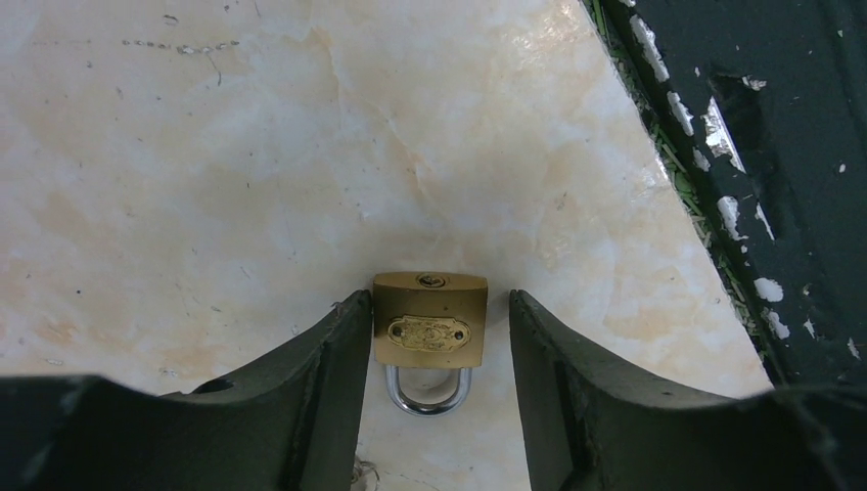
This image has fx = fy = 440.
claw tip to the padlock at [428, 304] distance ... 0.8 centimeters
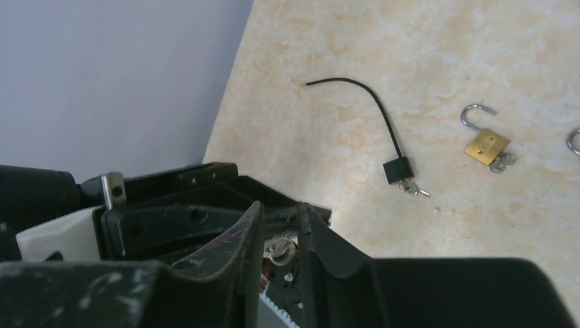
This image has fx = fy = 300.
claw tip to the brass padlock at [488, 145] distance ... 31.5 centimeters
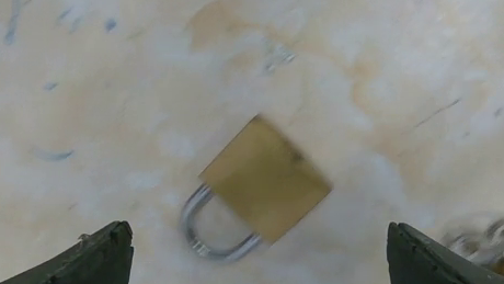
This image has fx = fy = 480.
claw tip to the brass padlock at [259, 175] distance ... 3.0 centimeters
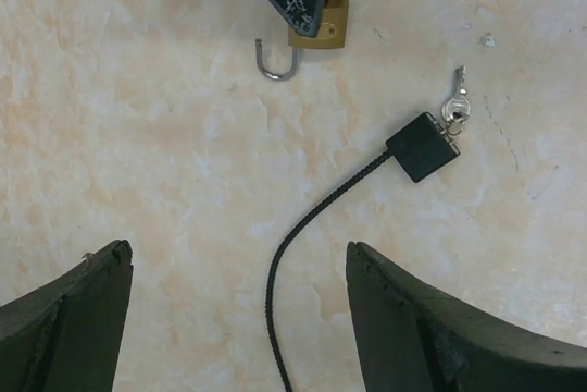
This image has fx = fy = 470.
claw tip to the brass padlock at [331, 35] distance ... 20.3 centimeters
